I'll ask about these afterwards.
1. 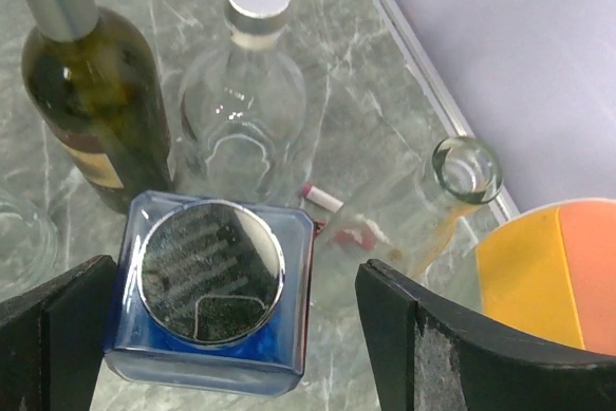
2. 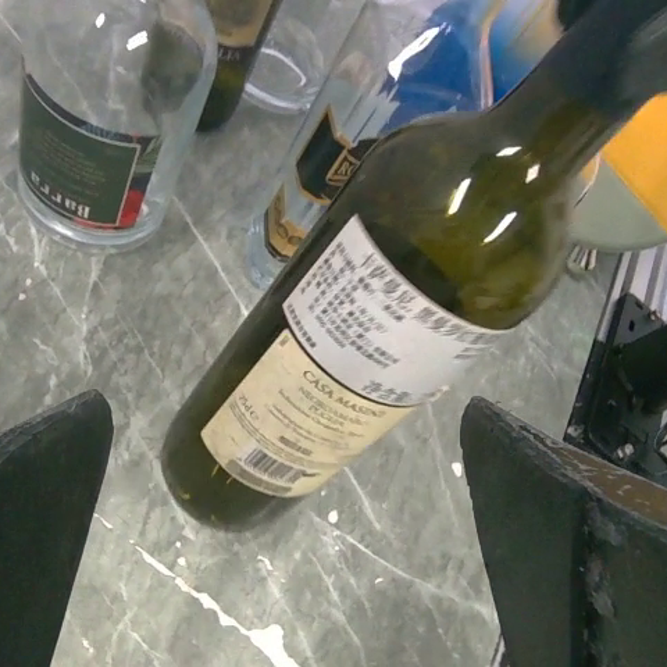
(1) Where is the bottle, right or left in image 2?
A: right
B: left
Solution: B
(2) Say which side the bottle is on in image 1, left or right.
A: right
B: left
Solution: B
